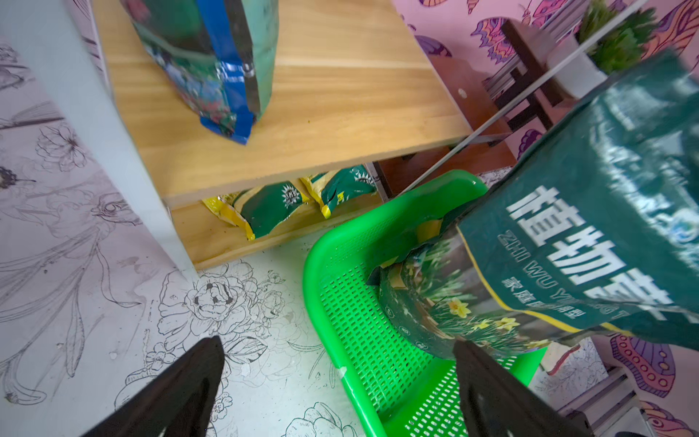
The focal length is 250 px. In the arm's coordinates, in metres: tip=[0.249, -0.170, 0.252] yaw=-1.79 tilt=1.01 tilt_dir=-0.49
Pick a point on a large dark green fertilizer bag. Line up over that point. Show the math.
Large dark green fertilizer bag: pixel (566, 258)
Going straight down, the gripper lands at: (257, 353)
Error right in the image ~ 0.173 m
Error up in the image ~ 0.055 m
Image right, in the arm's axes = (cos(yaw), sin(yaw)) = (cos(-1.79), sin(-1.79)) = (-0.217, -0.976)
Image up, in the arm's axes = (-sin(yaw), cos(yaw)) = (0.976, -0.217)
Move = error right * image right + error up * image up = 0.173 * (-0.217, -0.976) + 0.055 * (0.976, -0.217) = (0.016, -0.181) m
Target = tip + move = (0.249, -0.170) + (0.016, -0.181) = (0.265, -0.351) m
Length of the move = sqrt(0.016**2 + (-0.181)**2) = 0.182 m
Lined up before moving (within 0.02 m)? 0.182 >= 0.02, so no
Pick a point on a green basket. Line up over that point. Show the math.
Green basket: pixel (401, 386)
Going straight down, the gripper lands at: (257, 353)
Error right in the image ~ 0.197 m
Error up in the image ~ -0.038 m
Image right, in the arm's axes = (cos(yaw), sin(yaw)) = (cos(-1.79), sin(-1.79)) = (-0.217, -0.976)
Image up, in the arm's axes = (-sin(yaw), cos(yaw)) = (0.976, -0.217)
Move = error right * image right + error up * image up = 0.197 * (-0.217, -0.976) + (-0.038) * (0.976, -0.217) = (-0.080, -0.184) m
Target = tip + move = (0.249, -0.170) + (-0.080, -0.184) = (0.169, -0.354) m
Length of the move = sqrt((-0.080)**2 + (-0.184)**2) = 0.201 m
Lined up before moving (within 0.02 m)? 0.201 >= 0.02, so no
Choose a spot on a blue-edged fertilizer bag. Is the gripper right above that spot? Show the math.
Blue-edged fertilizer bag: pixel (209, 41)
Going straight down, the gripper lands at: (257, 353)
Error right in the image ~ -0.069 m
Error up in the image ~ 0.110 m
Image right, in the arm's axes = (cos(yaw), sin(yaw)) = (cos(-1.79), sin(-1.79)) = (-0.217, -0.976)
Image up, in the arm's axes = (-sin(yaw), cos(yaw)) = (0.976, -0.217)
Move = error right * image right + error up * image up = -0.069 * (-0.217, -0.976) + 0.110 * (0.976, -0.217) = (0.122, 0.043) m
Target = tip + move = (0.249, -0.170) + (0.122, 0.043) = (0.371, -0.127) m
Length of the move = sqrt(0.122**2 + 0.043**2) = 0.129 m
Lined up (within 0.02 m)? 0.129 >= 0.02, so no
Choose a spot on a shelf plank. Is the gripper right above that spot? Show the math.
Shelf plank: pixel (214, 241)
Going straight down, the gripper lands at: (257, 353)
Error right in the image ~ -0.069 m
Error up in the image ~ 0.110 m
Image right, in the arm's axes = (cos(yaw), sin(yaw)) = (cos(-1.79), sin(-1.79)) = (-0.217, -0.976)
Image up, in the arm's axes = (-sin(yaw), cos(yaw)) = (0.976, -0.217)
Move = error right * image right + error up * image up = -0.069 * (-0.217, -0.976) + 0.110 * (0.976, -0.217) = (0.122, 0.043) m
Target = tip + move = (0.249, -0.170) + (0.122, 0.043) = (0.371, -0.127) m
Length of the move = sqrt(0.122**2 + 0.043**2) = 0.129 m
Lined up (within 0.02 m)? 0.129 >= 0.02, so no
